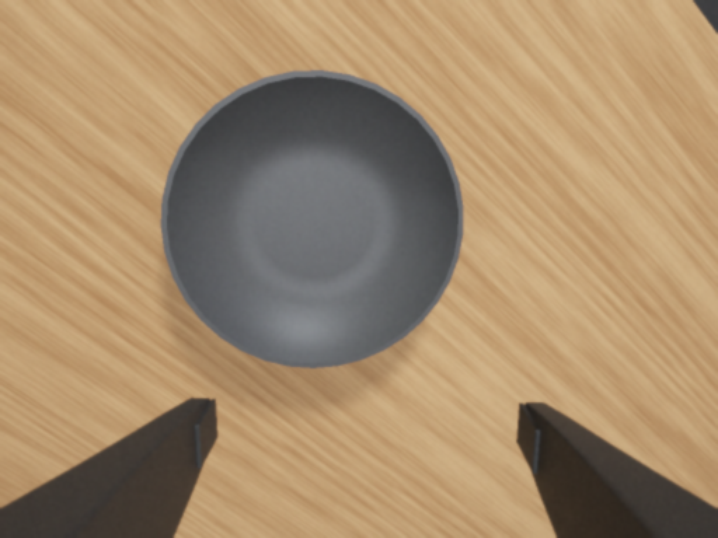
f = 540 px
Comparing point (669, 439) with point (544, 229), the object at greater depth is point (669, 439).
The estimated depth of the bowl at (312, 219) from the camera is 12.3 inches.
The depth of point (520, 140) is 12.5 inches.
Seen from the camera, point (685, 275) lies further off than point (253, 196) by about 2.0 inches.
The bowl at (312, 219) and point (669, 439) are 11.9 inches apart.
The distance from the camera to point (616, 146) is 12.8 inches.
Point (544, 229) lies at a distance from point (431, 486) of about 7.5 inches.
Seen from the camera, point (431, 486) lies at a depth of 14.8 inches.
